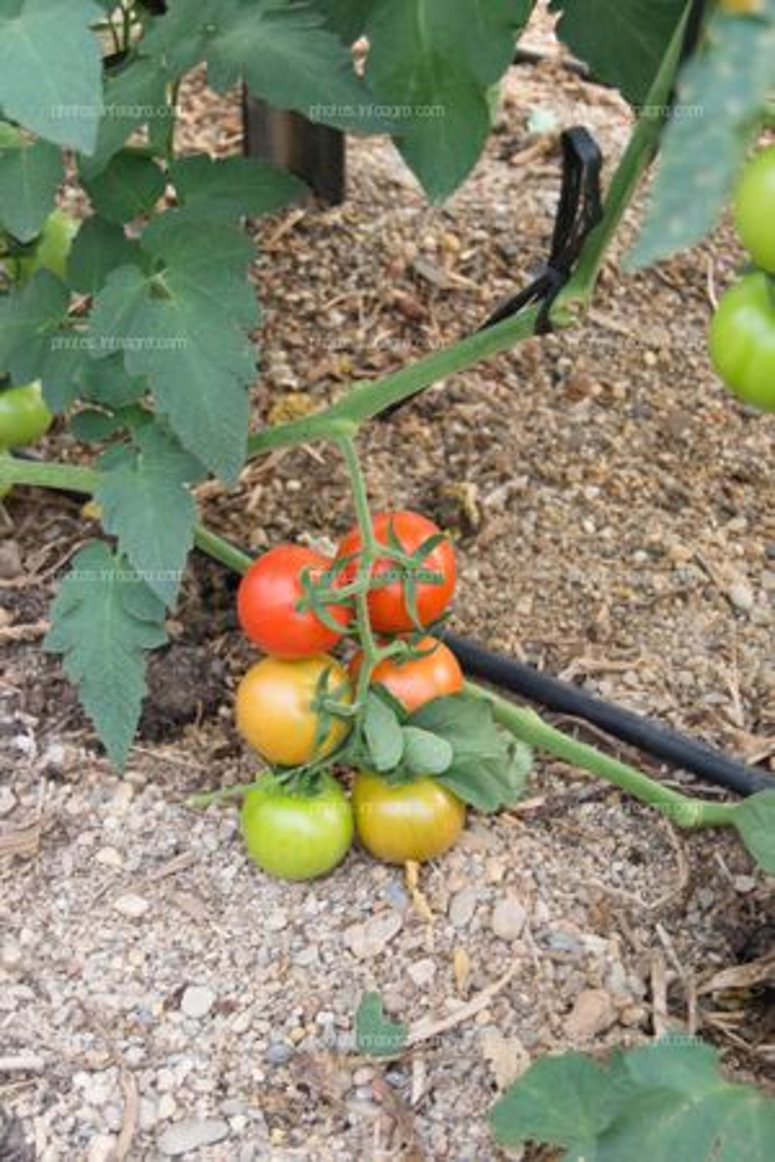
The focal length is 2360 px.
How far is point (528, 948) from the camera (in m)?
1.168
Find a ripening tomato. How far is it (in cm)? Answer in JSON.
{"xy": [396, 579], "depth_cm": 114.0}
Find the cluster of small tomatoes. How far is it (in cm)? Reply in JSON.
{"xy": [326, 698], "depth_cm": 115.0}
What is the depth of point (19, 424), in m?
1.302
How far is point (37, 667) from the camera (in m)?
1.286
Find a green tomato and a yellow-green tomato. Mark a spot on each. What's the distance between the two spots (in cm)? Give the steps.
Green tomato: pixel (298, 827), depth ≈ 114.4 cm
Yellow-green tomato: pixel (290, 708), depth ≈ 115.9 cm
Difference across the image ≈ 5.7 cm
Depth difference = 115.9 - 114.4 = 1.5 cm
Distance = √(difference across the image² + depth difference²) = √(5.7² + 1.5²) = 5.9 cm
